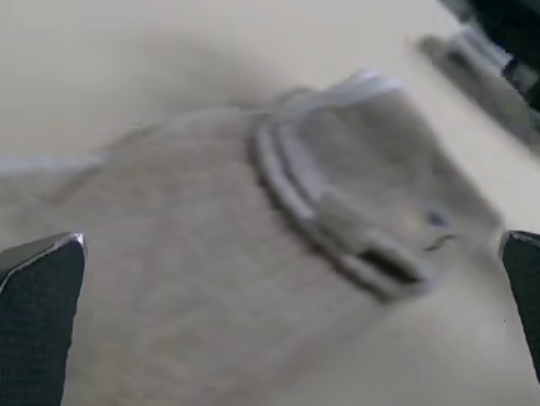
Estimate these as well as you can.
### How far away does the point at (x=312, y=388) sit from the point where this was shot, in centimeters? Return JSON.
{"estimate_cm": 21}

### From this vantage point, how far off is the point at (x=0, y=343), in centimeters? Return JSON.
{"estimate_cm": 7}

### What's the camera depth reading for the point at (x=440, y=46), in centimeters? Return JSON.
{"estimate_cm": 65}

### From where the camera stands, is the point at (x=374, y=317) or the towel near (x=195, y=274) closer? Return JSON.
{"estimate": "towel near (x=195, y=274)"}

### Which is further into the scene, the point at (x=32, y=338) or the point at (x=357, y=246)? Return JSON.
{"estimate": "point at (x=357, y=246)"}

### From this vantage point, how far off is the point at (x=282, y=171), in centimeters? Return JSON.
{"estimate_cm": 27}

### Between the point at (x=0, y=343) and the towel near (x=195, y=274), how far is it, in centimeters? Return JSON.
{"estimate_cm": 14}

